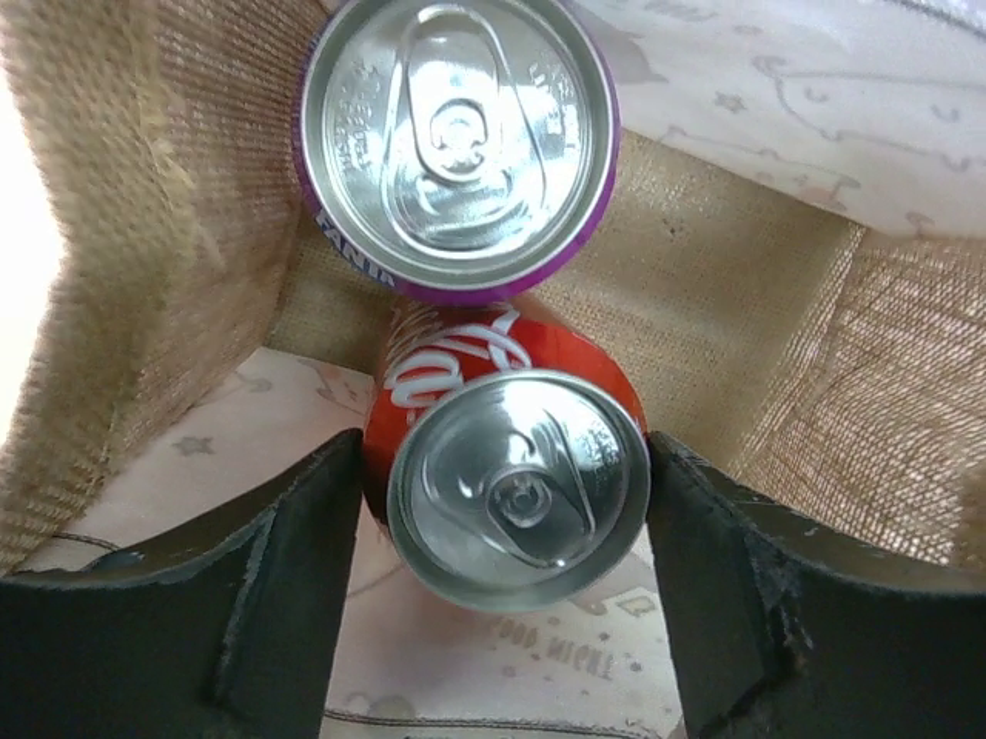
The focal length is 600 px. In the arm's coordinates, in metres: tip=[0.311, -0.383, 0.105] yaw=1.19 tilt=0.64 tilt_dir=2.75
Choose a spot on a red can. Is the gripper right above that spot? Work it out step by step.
Red can: at (516, 493)
Going straight down, the gripper lands at: (504, 447)
Offset right in the image ≈ 0.002 m
Offset up in the image ≈ 0.005 m, after correcting for the viewing angle (in raw pixels, the point is below the landing spot)
Image right, in the arm's axes = (cos(yaw), sin(yaw)) = (cos(1.19), sin(1.19)) = (0.372, 0.928)
Image up, in the arm's axes = (-sin(yaw), cos(yaw)) = (-0.928, 0.372)
Move = offset right * image right + offset up * image up = 0.002 * (0.372, 0.928) + 0.005 * (-0.928, 0.372) = (-0.004, 0.004) m
Target = tip + move = (0.311, -0.383) + (-0.004, 0.004) = (0.307, -0.379) m
Distance to move = sqrt((-0.004)^2 + 0.004^2) = 0.006 m
Lined up (within 0.02 m)? 0.006 < 0.02, so yes
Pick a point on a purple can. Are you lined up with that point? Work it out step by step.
Purple can: at (458, 139)
Going straight down, the gripper lands at: (504, 447)
Offset right in the image ≈ -0.007 m
Offset up in the image ≈ 0.067 m
Image right, in the arm's axes = (cos(yaw), sin(yaw)) = (cos(1.19), sin(1.19)) = (0.372, 0.928)
Image up, in the arm's axes = (-sin(yaw), cos(yaw)) = (-0.928, 0.372)
Move = offset right * image right + offset up * image up = -0.007 * (0.372, 0.928) + 0.067 * (-0.928, 0.372) = (-0.065, 0.018) m
Target = tip + move = (0.311, -0.383) + (-0.065, 0.018) = (0.246, -0.365) m
Distance to move = sqrt((-0.065)^2 + 0.018^2) = 0.067 m
Lined up (within 0.02 m)? 0.067 >= 0.02, so no
